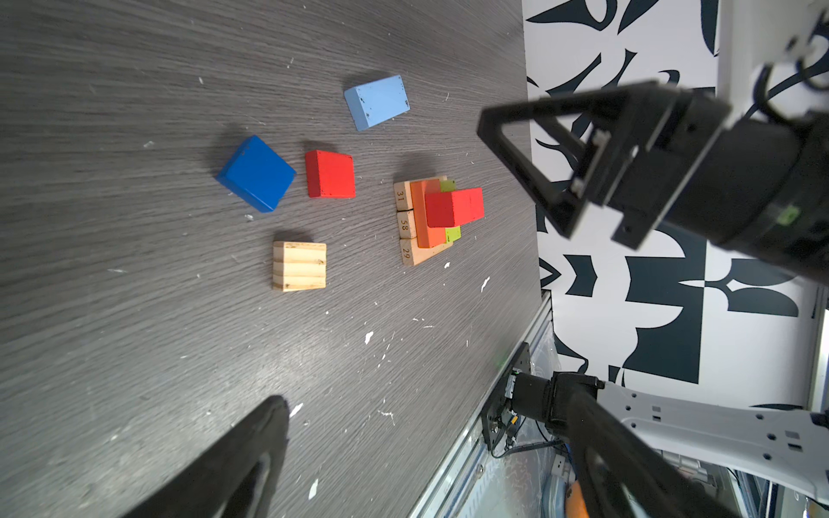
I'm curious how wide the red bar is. Roughly 0.029 metres.
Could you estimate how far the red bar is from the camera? Estimated at 0.255 metres.
